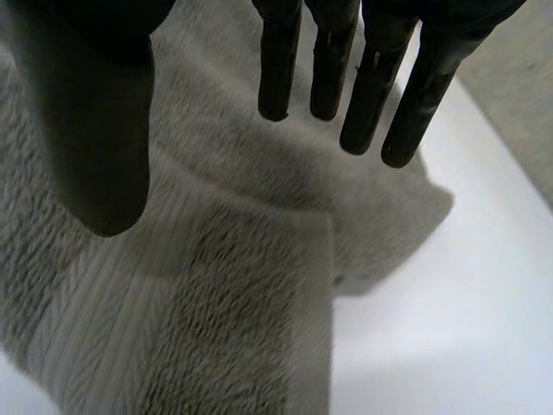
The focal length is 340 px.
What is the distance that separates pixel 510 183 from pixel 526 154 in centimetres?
9.0

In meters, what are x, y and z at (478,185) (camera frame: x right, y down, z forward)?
(0.291, -0.027, 0.481)

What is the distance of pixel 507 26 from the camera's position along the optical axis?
0.61m

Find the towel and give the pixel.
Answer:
(216,294)

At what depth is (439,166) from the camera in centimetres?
47.1

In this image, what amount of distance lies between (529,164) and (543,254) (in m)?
0.18

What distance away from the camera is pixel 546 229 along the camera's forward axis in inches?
19.20

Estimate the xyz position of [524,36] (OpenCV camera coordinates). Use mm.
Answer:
(433, -290, 583)

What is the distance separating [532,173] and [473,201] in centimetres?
19.6

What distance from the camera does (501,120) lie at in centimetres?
60.3

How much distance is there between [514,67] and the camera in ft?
1.94

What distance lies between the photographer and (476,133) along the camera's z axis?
1.881ft

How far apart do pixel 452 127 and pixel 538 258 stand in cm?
23.1

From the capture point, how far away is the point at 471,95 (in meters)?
0.65

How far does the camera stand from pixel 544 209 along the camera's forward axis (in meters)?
0.52
